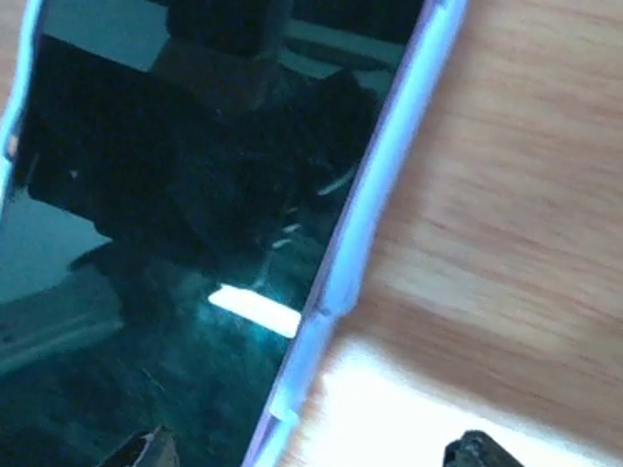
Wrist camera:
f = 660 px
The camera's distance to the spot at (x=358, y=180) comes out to 104 mm.
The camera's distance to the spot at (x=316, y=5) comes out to 102 mm.
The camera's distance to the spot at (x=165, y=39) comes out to 114 mm.
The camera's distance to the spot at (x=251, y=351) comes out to 119 mm.
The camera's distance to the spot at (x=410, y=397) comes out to 121 mm.
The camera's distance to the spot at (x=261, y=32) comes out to 107 mm.
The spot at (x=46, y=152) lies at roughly 129 mm from the camera.
